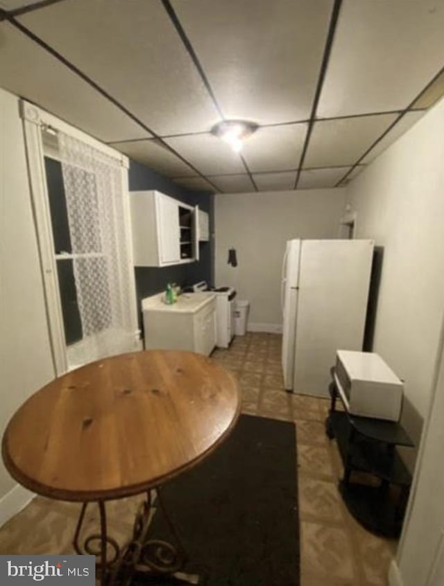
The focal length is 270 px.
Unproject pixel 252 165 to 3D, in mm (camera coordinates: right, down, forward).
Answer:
(327, -1356, 2824)

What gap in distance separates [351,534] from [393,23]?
2.36 meters

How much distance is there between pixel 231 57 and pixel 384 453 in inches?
91.1

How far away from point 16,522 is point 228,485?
1.23 metres

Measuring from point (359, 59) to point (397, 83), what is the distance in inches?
13.4

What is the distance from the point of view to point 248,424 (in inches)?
92.4

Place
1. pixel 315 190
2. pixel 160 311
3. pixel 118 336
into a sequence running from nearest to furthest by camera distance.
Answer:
pixel 118 336 < pixel 160 311 < pixel 315 190

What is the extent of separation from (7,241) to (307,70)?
5.82ft

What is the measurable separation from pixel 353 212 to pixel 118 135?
281 centimetres

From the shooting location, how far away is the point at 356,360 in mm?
1893

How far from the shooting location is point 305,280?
258cm

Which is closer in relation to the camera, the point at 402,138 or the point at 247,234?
the point at 402,138

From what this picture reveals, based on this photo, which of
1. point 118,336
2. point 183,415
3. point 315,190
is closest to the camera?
point 183,415

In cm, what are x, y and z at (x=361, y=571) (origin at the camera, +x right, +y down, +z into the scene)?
(67, 134, 128)

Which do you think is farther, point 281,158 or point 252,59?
point 281,158

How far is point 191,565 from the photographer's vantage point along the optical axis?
1297 millimetres

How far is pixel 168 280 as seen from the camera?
363cm

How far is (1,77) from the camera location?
1.31 m

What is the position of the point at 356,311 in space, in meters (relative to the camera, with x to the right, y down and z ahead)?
(1.27, 0.17, 2.51)

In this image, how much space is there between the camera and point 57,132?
173 cm

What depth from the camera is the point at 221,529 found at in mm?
1467

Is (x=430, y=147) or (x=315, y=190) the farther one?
(x=315, y=190)

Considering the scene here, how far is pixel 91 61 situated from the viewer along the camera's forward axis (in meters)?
1.20
